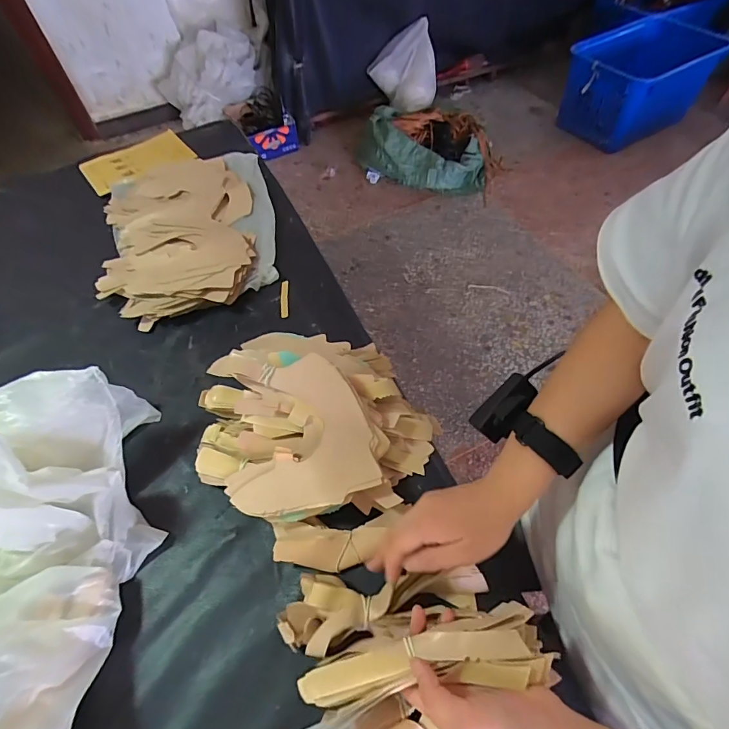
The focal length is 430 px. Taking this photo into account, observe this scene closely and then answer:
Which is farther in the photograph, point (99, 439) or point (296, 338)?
point (296, 338)

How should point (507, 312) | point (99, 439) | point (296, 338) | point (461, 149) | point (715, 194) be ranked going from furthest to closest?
1. point (461, 149)
2. point (507, 312)
3. point (296, 338)
4. point (99, 439)
5. point (715, 194)

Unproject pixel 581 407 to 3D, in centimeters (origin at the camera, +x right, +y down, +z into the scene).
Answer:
(19.3, 3.8, 37.8)

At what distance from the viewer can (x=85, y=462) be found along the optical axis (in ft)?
1.544

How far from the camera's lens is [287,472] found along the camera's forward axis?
0.448m

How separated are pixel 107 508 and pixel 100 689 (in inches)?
6.29

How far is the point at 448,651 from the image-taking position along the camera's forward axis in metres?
0.334

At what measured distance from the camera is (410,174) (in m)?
1.976

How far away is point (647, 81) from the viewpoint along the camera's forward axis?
5.730ft

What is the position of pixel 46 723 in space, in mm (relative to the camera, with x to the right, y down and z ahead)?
(-243, 275, 326)

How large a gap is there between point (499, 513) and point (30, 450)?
46.3 cm

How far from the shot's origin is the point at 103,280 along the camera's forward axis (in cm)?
67.5

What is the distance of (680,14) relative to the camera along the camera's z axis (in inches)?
74.81

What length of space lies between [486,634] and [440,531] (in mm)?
82

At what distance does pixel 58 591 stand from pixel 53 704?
0.090m

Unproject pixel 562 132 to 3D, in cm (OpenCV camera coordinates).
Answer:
(98.7, -115.5, 211.8)

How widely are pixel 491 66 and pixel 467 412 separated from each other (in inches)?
79.84

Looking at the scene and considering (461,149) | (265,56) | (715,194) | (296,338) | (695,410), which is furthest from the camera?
(265,56)

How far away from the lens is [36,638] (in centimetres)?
35.7

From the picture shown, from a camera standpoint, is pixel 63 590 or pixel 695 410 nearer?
pixel 695 410

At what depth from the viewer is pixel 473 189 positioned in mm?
1981

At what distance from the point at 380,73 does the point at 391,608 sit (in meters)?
2.501

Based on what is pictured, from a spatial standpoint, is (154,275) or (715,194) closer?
(715,194)
